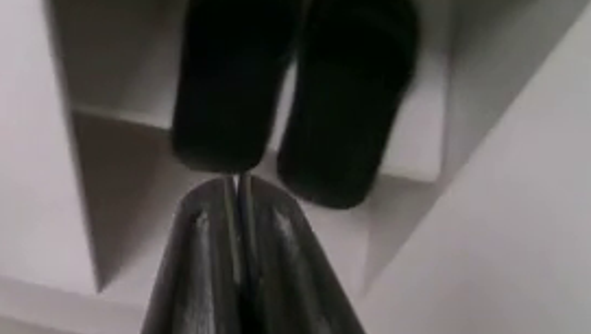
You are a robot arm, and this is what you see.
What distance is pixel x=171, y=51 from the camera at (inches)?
around 23.1 inches

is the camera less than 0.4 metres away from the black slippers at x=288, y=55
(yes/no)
no

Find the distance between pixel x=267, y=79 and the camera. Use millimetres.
around 587 millimetres

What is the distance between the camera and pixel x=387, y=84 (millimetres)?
around 565 millimetres

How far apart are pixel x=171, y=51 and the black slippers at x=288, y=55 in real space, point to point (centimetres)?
around 9.6 centimetres

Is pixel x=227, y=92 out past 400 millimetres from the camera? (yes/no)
yes

